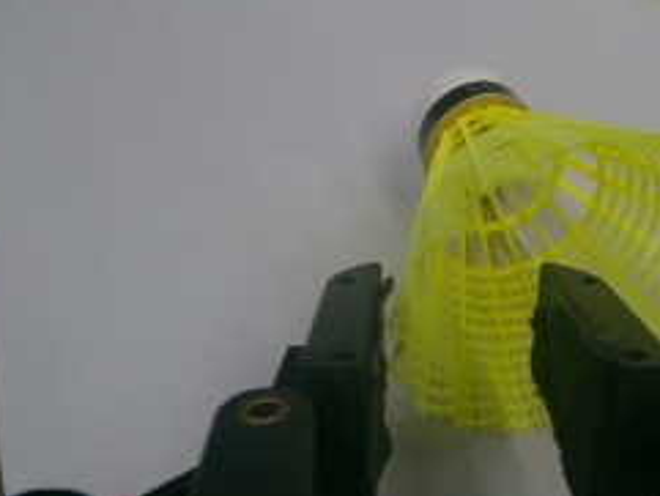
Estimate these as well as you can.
Quick one: depth of the spot at pixel (445, 278) in cm?
Answer: 11.3 cm
Not the pixel distance, the real one: how far is the spot at pixel (124, 157) from the spot at pixel (535, 480) in cm?
Answer: 12.4 cm
Check if the spot at pixel (124, 157) is closer to camera than the spot at pixel (633, 239).
Answer: no
